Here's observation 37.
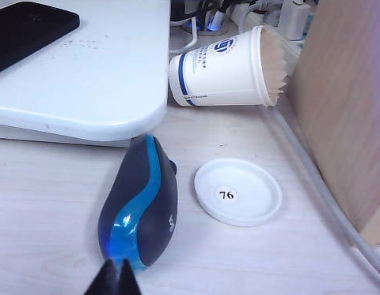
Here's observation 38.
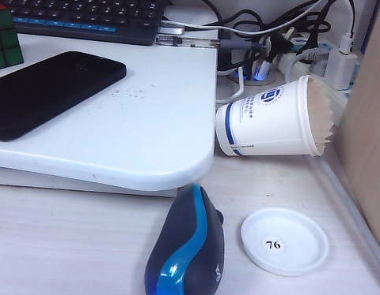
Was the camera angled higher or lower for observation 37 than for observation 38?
Lower
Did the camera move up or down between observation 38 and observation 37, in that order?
Down
